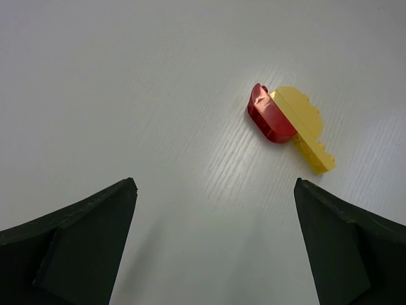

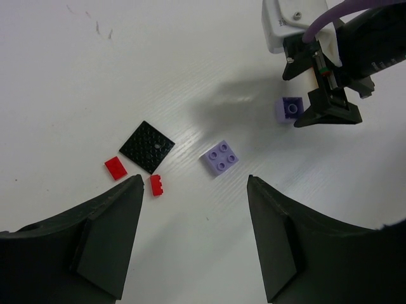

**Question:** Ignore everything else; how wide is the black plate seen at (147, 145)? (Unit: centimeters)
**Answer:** 4.6 cm

